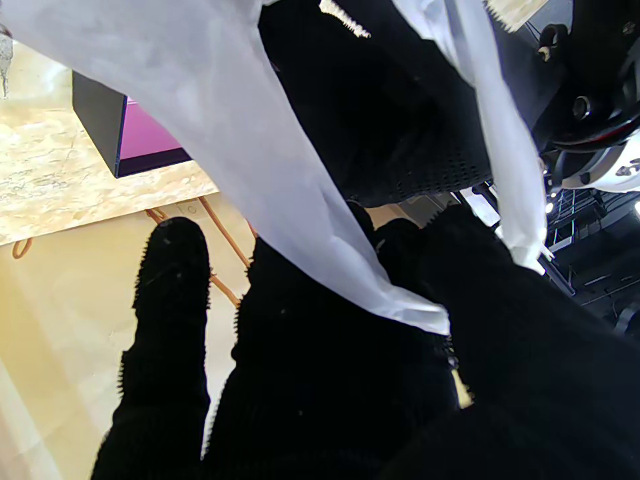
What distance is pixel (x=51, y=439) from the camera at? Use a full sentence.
Pixel (x=51, y=439) is at a depth of 35.0 cm.
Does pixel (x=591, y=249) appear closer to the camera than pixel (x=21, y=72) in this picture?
no
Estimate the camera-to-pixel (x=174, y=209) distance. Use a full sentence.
The depth of pixel (x=174, y=209) is 59.0 cm.
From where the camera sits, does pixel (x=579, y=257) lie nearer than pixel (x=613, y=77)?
no
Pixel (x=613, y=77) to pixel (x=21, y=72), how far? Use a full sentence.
The distance separating pixel (x=613, y=77) and pixel (x=21, y=72) is roughly 35.6 cm.
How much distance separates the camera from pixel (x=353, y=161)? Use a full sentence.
The z-distance from the camera to pixel (x=353, y=161) is 14.7 cm.
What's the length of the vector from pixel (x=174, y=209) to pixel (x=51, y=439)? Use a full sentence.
The Euclidean distance from pixel (x=174, y=209) to pixel (x=51, y=439) measures 33.5 cm.
